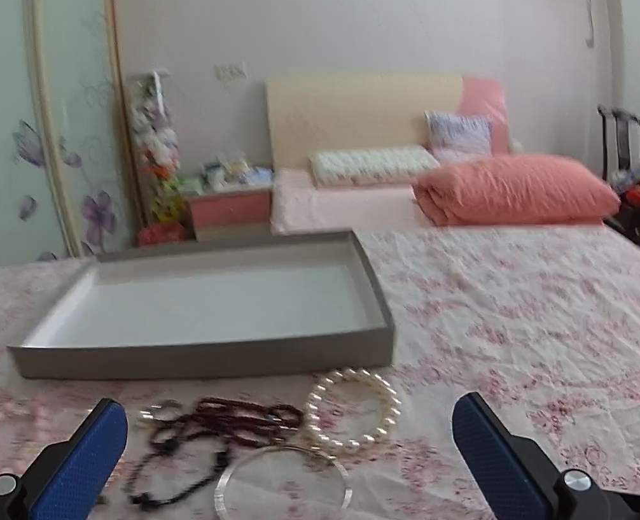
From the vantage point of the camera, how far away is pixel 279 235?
454 mm

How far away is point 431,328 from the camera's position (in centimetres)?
31.7

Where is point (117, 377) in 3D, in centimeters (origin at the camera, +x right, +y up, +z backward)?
(-15.7, -9.0, -26.6)

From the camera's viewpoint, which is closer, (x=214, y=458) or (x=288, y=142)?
(x=214, y=458)

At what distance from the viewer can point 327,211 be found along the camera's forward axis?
5.229 feet

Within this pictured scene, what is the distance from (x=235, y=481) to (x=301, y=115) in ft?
7.177

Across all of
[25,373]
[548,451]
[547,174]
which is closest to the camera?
[548,451]

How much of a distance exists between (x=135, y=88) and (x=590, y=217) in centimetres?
231.6

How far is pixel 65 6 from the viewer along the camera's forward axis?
1.315 metres

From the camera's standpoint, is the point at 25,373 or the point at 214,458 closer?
the point at 214,458

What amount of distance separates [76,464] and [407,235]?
48.6 centimetres

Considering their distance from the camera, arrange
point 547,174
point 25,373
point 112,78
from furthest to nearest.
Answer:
1. point 112,78
2. point 547,174
3. point 25,373

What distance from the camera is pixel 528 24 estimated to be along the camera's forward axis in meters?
2.045

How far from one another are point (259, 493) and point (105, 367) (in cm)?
16.1

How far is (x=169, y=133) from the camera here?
2035 mm

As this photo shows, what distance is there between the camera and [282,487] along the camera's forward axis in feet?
0.607

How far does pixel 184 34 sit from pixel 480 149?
187.3 centimetres

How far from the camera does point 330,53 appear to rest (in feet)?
6.864

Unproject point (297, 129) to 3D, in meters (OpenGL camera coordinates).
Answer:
(-0.122, 0.754, -2.181)

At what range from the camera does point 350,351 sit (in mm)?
269

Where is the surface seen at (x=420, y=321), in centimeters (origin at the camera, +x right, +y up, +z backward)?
(8.7, -5.2, -32.9)

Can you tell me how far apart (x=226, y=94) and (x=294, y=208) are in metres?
0.999

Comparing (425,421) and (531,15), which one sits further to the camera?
(531,15)
